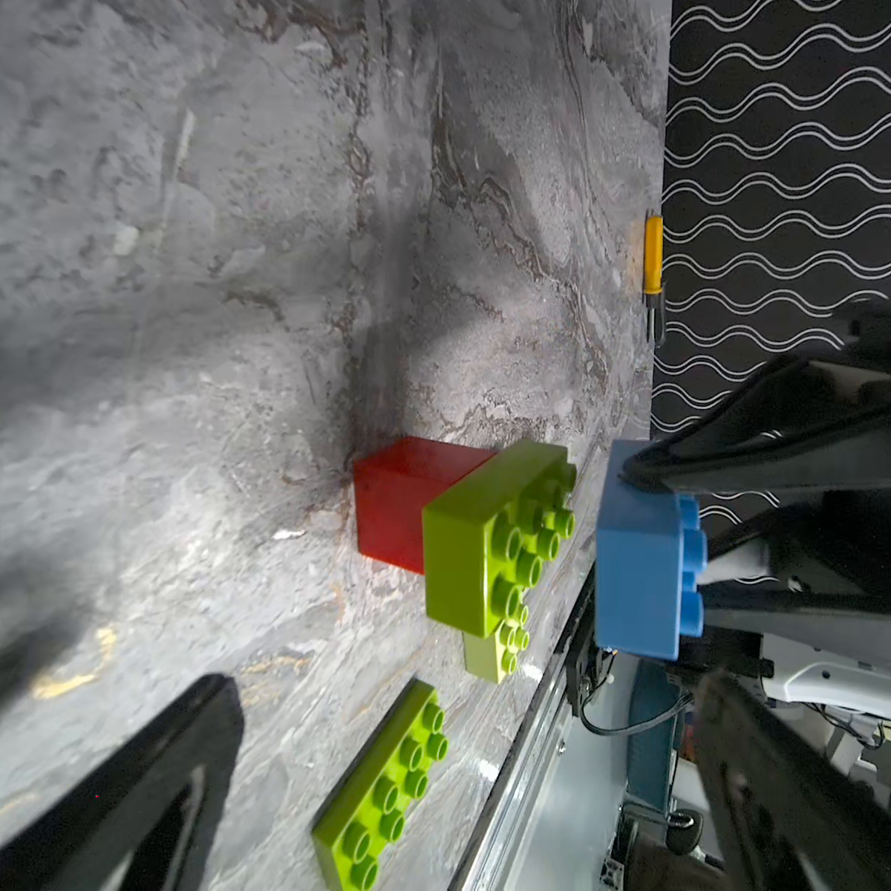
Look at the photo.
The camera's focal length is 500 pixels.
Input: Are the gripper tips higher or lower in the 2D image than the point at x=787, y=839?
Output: higher
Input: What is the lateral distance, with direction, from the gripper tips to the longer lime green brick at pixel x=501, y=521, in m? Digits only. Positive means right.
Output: +0.009
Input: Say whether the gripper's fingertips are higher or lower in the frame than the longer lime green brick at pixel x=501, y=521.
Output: lower
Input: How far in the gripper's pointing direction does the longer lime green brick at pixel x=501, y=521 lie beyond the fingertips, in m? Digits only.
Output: 0.043
